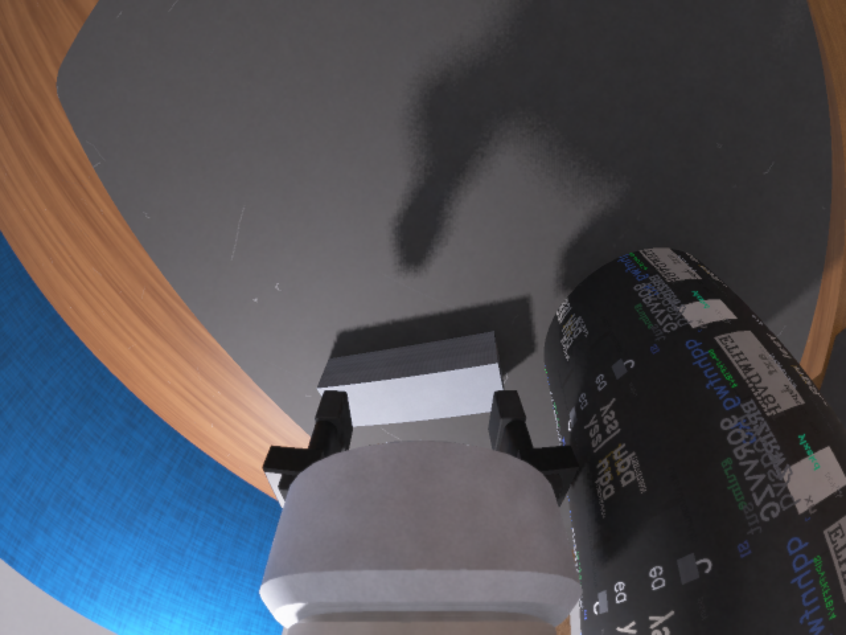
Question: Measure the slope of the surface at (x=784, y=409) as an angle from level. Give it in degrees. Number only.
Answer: 89

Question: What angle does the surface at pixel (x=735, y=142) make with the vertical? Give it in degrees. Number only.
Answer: 90

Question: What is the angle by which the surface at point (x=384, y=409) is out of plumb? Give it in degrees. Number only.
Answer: 90

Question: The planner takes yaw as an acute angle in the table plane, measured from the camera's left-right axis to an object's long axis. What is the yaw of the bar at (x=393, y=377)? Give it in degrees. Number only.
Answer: 16

